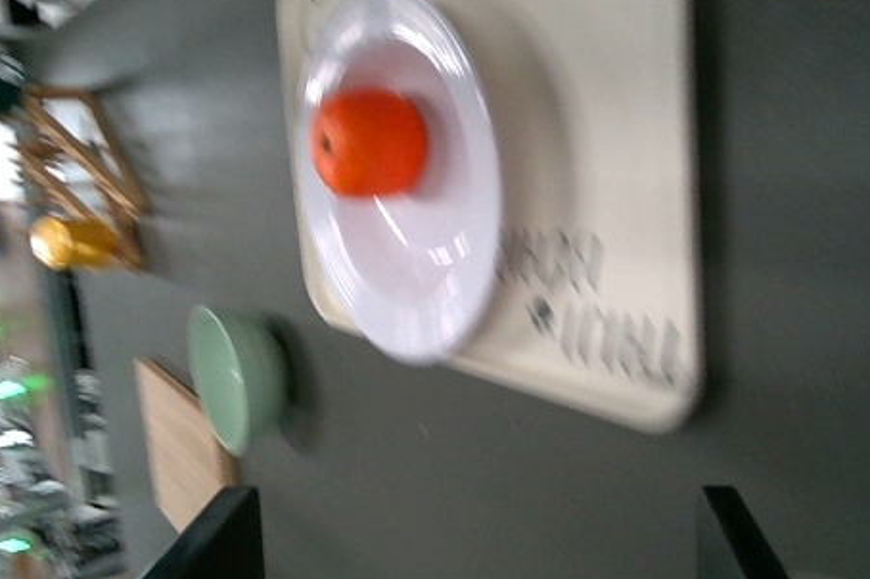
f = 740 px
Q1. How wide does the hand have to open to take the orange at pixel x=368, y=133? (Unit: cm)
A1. 6.8 cm

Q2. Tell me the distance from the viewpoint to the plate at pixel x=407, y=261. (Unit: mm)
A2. 479 mm

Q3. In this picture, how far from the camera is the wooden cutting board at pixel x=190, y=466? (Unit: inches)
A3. 37.6 in

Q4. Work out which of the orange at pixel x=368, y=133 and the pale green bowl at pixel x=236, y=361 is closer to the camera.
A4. the orange

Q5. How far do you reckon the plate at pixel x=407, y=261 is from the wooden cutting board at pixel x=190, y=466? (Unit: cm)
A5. 65.1 cm

